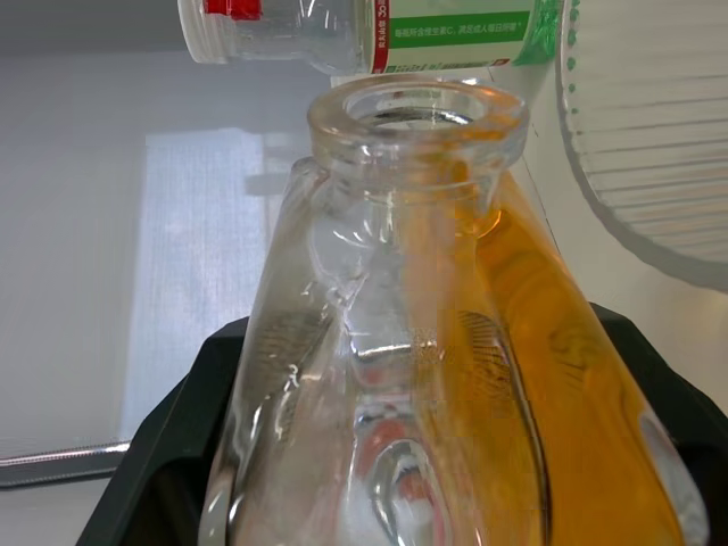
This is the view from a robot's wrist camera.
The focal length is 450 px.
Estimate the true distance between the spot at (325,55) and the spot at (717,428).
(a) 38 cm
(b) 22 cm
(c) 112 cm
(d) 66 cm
b
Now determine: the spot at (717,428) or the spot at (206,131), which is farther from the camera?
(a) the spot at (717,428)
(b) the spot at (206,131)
b
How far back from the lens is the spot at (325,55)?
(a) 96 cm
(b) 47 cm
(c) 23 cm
c
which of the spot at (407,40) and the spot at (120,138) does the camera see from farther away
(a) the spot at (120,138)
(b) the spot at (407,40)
a
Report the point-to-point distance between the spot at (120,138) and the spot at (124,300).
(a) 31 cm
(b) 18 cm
a
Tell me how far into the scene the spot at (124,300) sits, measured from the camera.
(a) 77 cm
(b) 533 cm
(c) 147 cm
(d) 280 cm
a
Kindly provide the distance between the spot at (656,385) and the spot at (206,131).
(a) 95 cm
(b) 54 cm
a
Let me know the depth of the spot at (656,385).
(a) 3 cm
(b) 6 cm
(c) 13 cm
b
